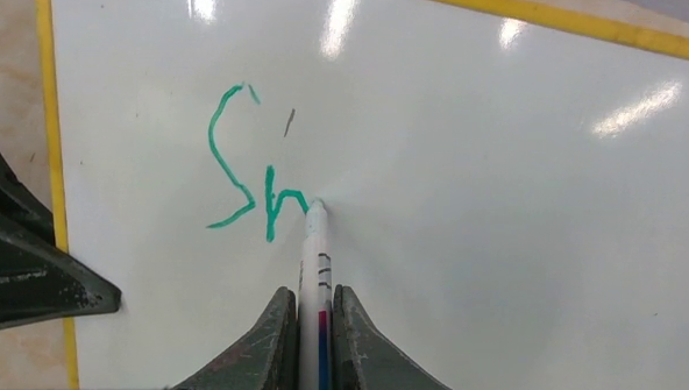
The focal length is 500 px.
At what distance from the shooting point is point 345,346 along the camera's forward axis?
9.4 centimetres

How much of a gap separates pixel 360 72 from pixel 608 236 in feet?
0.370

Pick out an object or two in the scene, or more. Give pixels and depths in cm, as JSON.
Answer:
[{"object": "white marker", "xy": [315, 254], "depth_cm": 16.7}, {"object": "board", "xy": [560, 248], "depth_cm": 19.8}]

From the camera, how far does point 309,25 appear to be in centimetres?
17.2

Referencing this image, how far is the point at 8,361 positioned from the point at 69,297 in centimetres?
17.6

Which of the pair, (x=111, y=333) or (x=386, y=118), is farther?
(x=111, y=333)

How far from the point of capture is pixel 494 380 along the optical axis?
0.221 m

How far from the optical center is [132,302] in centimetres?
24.0

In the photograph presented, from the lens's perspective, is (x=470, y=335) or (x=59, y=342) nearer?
(x=470, y=335)

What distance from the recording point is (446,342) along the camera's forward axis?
0.718ft

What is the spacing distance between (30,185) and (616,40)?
0.420 m

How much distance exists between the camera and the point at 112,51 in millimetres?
184

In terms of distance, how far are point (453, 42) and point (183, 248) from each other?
13.9 cm

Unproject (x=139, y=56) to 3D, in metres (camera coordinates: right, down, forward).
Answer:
(-0.074, -0.050, 0.183)

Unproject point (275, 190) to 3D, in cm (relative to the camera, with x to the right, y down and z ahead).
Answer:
(-2.7, -0.2, 19.9)

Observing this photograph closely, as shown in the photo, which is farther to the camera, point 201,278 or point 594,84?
point 201,278

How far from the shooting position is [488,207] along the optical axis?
19.5 cm

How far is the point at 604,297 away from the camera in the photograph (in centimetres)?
20.2
